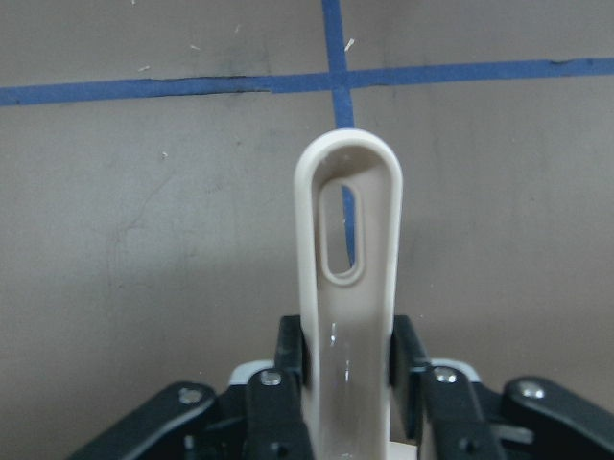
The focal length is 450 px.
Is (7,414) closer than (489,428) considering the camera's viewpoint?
No

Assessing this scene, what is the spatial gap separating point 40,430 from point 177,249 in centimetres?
11.3

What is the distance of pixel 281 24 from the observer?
9.64 inches

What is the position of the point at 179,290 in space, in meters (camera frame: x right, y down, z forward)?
(-0.070, 0.032, 0.233)

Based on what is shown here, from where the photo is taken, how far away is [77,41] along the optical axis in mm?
237

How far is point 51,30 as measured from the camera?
23.6cm

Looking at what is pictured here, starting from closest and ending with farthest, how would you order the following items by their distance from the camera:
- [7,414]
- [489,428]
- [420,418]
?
[489,428]
[420,418]
[7,414]

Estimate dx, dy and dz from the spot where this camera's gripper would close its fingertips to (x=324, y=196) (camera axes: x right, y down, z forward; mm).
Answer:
(-6, -55, 75)

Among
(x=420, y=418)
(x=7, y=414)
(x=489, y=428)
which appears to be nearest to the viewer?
(x=489, y=428)

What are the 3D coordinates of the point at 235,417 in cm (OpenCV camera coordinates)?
(-1.8, 4.3, 10.3)

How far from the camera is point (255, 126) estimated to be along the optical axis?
0.789 ft

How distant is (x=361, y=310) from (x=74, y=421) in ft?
0.56

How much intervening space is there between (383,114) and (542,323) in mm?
144

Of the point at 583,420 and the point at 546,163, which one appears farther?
the point at 546,163

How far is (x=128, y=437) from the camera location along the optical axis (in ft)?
0.29

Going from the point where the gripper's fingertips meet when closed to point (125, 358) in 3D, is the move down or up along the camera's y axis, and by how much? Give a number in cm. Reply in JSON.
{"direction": "down", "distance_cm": 2.8}

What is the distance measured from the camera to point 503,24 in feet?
0.83

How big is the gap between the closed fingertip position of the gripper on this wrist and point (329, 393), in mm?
21

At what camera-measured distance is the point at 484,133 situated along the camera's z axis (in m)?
0.25

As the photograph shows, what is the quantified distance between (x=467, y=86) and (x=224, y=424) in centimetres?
22.0

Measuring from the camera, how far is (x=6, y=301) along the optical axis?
0.23 meters

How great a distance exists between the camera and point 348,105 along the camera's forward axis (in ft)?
0.80

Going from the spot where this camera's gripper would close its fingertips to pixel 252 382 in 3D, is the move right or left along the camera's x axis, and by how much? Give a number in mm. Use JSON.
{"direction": "left", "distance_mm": 26}

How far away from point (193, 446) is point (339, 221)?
15.6 cm

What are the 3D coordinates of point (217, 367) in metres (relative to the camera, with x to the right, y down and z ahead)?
(-0.050, 0.072, 0.232)

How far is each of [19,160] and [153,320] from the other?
0.11m

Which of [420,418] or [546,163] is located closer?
[420,418]
